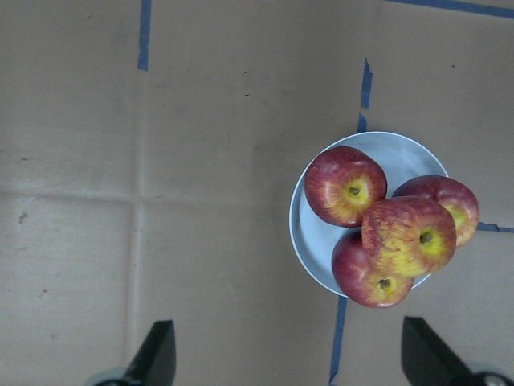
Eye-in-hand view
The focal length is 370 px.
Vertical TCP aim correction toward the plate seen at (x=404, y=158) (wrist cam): up
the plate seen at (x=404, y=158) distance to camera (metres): 0.406
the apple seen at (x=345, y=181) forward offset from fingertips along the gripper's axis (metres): 0.185
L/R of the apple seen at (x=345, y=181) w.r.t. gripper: right
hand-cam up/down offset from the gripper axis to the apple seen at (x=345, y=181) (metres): 0.051 up
